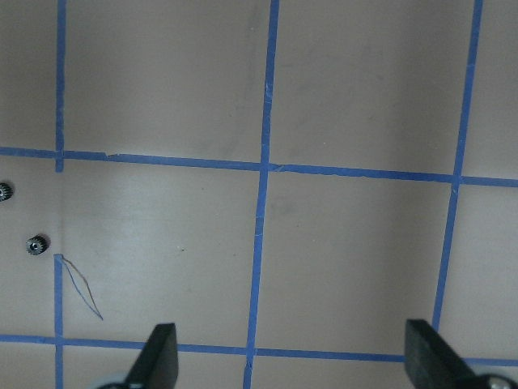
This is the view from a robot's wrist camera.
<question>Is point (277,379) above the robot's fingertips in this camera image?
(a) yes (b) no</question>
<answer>b</answer>
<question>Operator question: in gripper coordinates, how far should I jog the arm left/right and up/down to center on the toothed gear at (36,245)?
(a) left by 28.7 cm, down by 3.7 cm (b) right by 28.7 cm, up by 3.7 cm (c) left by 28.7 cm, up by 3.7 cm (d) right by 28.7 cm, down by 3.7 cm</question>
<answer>a</answer>
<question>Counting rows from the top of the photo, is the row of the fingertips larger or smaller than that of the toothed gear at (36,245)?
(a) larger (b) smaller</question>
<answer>a</answer>
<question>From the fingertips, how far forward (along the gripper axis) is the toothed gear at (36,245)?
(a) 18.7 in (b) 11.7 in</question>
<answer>b</answer>
